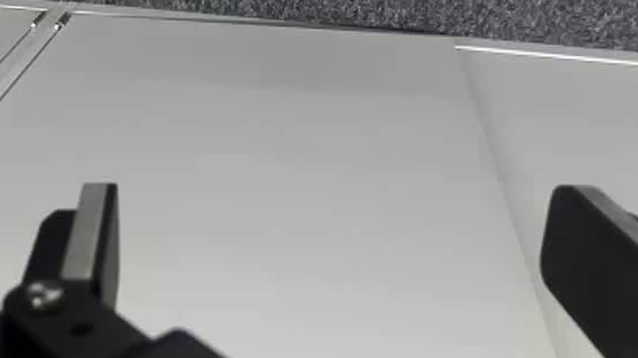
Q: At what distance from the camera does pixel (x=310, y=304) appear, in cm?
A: approximately 74 cm
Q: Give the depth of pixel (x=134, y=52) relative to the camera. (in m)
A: approximately 1.18 m
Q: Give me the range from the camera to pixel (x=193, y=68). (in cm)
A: approximately 115 cm
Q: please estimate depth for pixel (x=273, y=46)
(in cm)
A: approximately 124 cm
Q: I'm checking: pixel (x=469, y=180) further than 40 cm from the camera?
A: yes
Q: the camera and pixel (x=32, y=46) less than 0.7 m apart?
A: no
